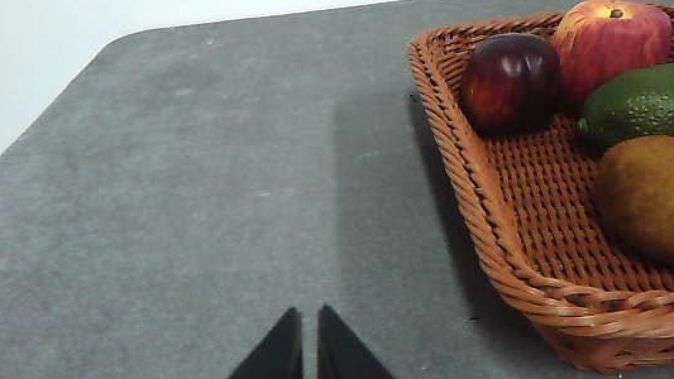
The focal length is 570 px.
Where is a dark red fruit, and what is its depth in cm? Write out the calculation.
Location: (510, 82)
Edge pixels: (505, 34), (514, 134)
Apparent size = √((514 − 505)² + (134 − 34)²) = 100 px
Real size ≈ 6.4 cm
Depth = focal length × real size / apparent size = 570 × 6.4 / 100 = 36.5 cm
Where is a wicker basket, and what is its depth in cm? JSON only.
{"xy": [486, 191], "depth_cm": 25.3}
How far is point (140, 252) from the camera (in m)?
0.342
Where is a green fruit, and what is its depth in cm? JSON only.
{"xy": [648, 100], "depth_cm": 31.1}
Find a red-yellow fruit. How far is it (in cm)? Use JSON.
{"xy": [611, 39], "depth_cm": 34.4}
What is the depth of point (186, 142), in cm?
45.6
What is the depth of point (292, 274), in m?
0.309
